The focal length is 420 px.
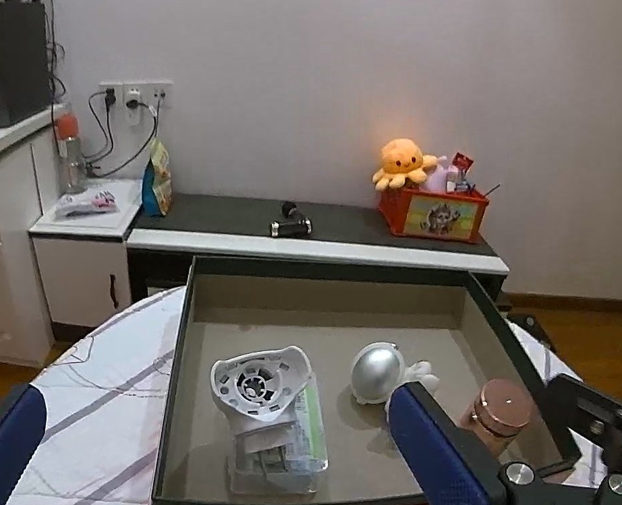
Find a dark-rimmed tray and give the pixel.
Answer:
(181, 365)

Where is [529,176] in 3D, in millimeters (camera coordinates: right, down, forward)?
(917, -306, 1531)

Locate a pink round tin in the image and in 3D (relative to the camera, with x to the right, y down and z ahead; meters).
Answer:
(496,412), at (0.134, 0.106, 0.252)

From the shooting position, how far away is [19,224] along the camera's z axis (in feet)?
3.059

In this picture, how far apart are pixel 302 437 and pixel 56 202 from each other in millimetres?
1229

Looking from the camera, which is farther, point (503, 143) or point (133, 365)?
point (503, 143)

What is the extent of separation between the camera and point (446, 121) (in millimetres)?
1389

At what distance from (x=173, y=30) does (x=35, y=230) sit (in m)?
0.757

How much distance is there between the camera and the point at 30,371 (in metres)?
1.058

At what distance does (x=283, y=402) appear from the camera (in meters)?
0.219

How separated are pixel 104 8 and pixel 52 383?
1.265m

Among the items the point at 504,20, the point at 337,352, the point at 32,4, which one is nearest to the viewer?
the point at 337,352

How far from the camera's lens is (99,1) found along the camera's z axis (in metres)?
1.032

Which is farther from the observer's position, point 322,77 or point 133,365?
point 322,77

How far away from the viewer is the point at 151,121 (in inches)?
49.14

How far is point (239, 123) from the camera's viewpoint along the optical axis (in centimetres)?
131.1

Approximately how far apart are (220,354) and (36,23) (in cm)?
122.0

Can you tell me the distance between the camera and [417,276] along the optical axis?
0.407 m

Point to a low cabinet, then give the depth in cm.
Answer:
[312,234], 124.8 cm

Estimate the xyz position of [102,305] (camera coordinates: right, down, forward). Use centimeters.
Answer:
(-63.1, 16.4, 114.7)
